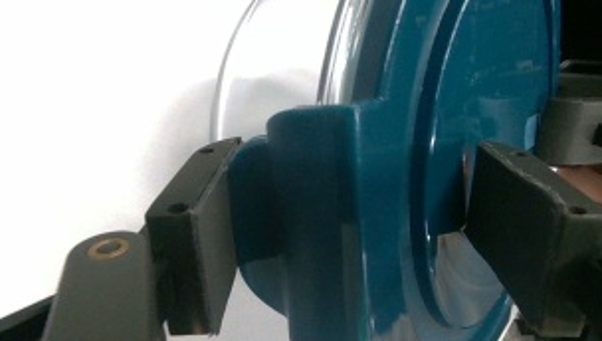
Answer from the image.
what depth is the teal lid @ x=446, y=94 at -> 3.8 inches.
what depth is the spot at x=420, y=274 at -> 3.9 inches.
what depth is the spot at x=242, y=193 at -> 3.8 inches.
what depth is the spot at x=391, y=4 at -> 3.4 inches.
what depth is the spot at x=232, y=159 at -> 3.9 inches.
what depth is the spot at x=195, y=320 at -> 3.2 inches.
